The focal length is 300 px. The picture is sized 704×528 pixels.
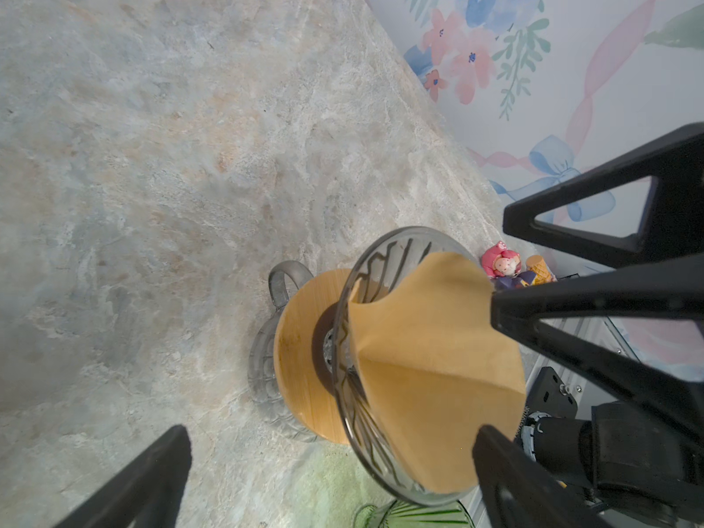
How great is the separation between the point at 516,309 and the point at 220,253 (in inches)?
9.57

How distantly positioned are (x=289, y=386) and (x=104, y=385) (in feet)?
0.500

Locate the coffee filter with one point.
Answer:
(423, 348)

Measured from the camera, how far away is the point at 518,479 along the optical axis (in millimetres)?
73

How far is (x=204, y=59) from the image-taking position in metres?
0.327

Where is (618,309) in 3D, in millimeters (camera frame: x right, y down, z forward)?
(82, 13, 96)

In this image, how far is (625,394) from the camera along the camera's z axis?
0.107 m

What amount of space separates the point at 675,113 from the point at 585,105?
0.091 meters

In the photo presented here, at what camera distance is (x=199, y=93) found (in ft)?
1.020

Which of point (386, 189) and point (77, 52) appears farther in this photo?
point (386, 189)

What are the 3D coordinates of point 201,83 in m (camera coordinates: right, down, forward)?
(-0.164, -0.182, 0.316)

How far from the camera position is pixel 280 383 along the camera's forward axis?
16.1 centimetres

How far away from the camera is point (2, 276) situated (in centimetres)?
19.4

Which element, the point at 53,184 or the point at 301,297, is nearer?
the point at 301,297

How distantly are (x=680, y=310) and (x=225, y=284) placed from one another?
0.892ft

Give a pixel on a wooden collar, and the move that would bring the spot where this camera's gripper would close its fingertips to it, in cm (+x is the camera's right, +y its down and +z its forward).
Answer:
(299, 352), offset (-2.4, -0.5, 7.6)

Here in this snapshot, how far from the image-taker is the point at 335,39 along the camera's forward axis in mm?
443

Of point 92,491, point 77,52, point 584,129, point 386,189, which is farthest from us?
point 584,129

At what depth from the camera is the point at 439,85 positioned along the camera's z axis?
55.7cm

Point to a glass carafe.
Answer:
(262, 365)

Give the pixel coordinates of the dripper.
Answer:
(376,261)
